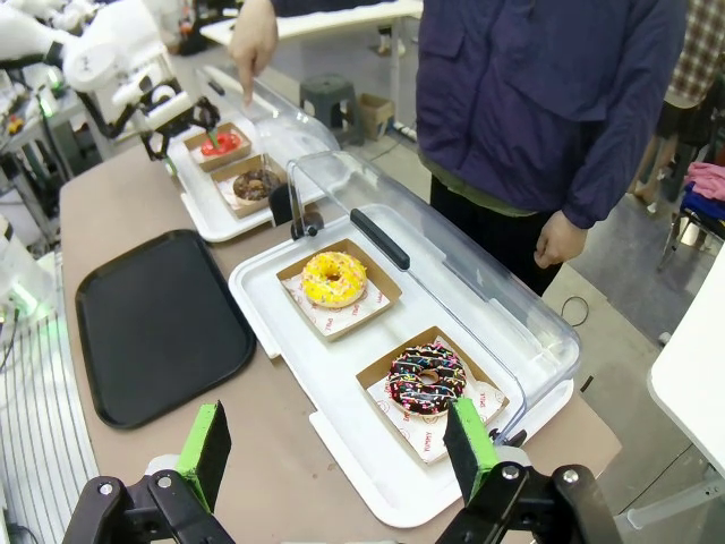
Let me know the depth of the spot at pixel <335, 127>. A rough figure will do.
2471 millimetres or so.

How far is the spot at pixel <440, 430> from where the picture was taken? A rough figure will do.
It's 444 millimetres away.

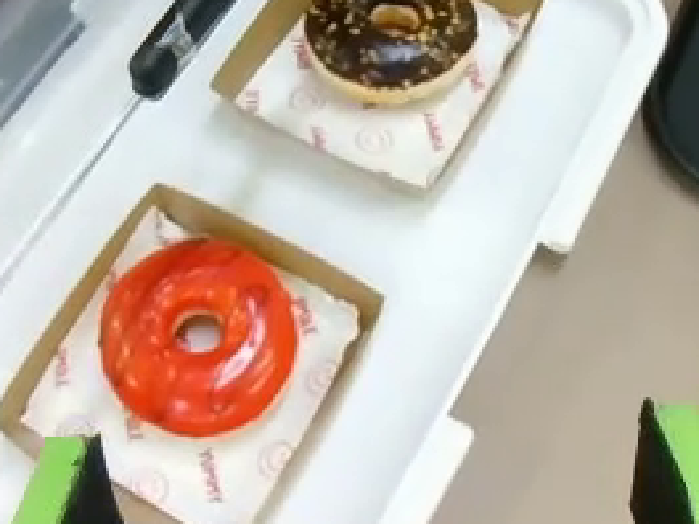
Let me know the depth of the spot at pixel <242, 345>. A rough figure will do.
418 millimetres or so.

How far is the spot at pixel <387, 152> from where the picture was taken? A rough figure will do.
It's 500 millimetres away.

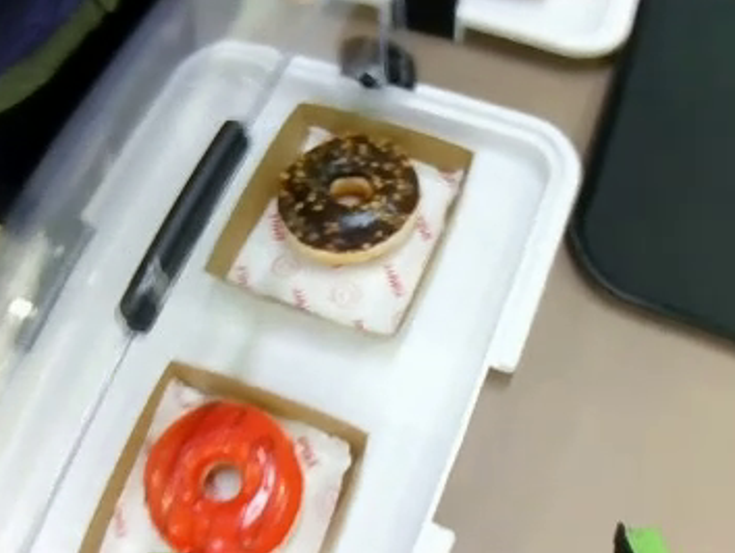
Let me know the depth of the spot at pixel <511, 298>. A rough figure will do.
455 millimetres or so.

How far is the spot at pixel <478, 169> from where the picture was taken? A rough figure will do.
It's 506 millimetres away.

